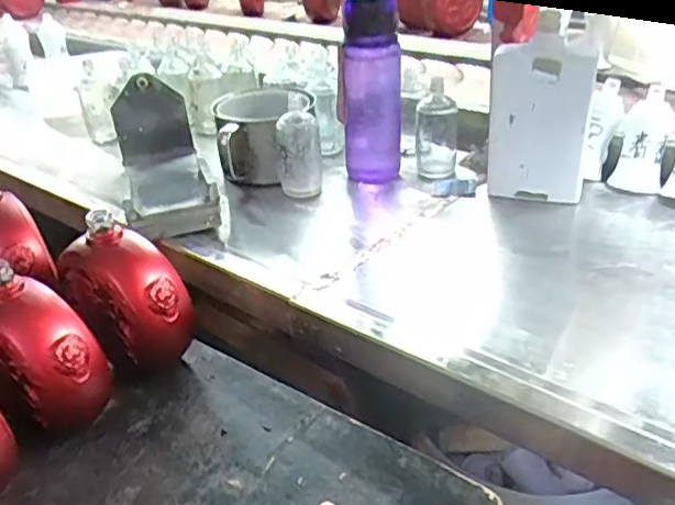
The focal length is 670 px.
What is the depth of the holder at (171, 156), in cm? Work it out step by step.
Endpoints: (143, 73), (176, 237)
True size ≈ 21.1 cm
Size in the image = √((176 − 143)² + (237 − 73)²) = 167 px
Distance = focal length × true size / size in the image = 670 × 21.1 / 167 = 84.7 cm
